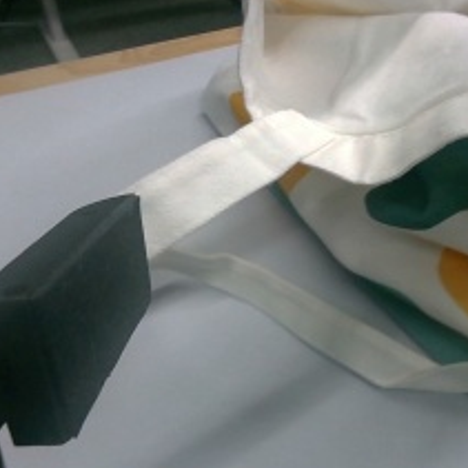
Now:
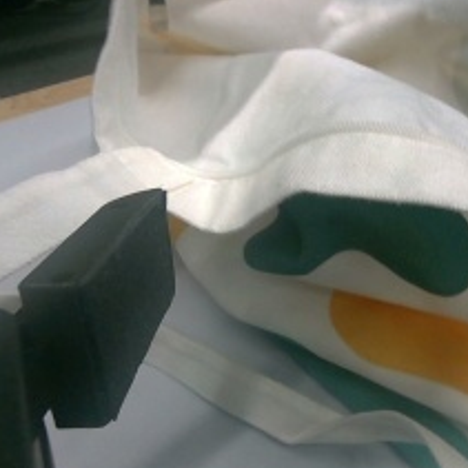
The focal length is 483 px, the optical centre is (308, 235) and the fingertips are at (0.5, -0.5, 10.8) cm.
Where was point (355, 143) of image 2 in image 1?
out of view
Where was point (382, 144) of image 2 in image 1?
out of view
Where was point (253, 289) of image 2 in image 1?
[368, 240]
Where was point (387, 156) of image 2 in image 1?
out of view
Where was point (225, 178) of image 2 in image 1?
[366, 134]
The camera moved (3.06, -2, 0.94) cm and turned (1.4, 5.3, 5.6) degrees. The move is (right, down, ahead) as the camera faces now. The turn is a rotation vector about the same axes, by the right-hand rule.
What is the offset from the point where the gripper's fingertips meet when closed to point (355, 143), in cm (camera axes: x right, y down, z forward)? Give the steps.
Same point in image 1: out of view, so can't triangulate
Estimated depth: about 13.9 cm
Right of the camera = (x - centre x) * depth / focal length = (355 - 308) * 13.9 / 483 = 1.4 cm
Down from the camera = (y - centre y) * depth / focal length = (143 - 235) * 13.9 / 483 = -2.6 cm
Offset = (right, down, depth) - fingertips = (1.4, -2.6, 13.9) - (0.5, -0.5, 10.8) = (0.9, -2.1, 3.1) cm
Would closing now pinch that exact spot? no
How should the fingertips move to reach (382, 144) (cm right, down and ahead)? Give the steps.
Same point in image 1: out of view, so can't triangulate
Estimated depth: about 13.7 cm
Right of the camera = (x - centre x) * depth / focal length = (382 - 308) * 13.7 / 483 = 2.1 cm
Down from the camera = (y - centre y) * depth / focal length = (144 - 235) * 13.7 / 483 = -2.6 cm
Offset = (right, down, depth) - fingertips = (2.1, -2.6, 13.7) - (0.5, -0.5, 10.8) = (1.6, -2.1, 2.9) cm
Would closing now pinch that exact spot? no
